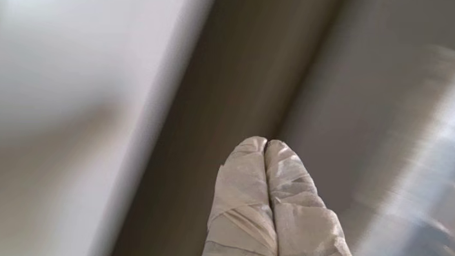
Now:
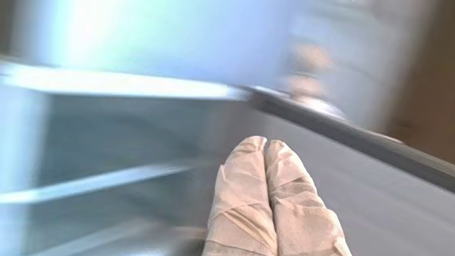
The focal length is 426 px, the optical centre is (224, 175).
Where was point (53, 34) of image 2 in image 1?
out of view
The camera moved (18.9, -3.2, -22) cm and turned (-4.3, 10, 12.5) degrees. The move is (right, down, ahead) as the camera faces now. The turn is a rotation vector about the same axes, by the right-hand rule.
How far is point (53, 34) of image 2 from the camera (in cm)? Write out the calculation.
Same point in image 1: out of view, so can't triangulate
Depth: about 34.1 cm
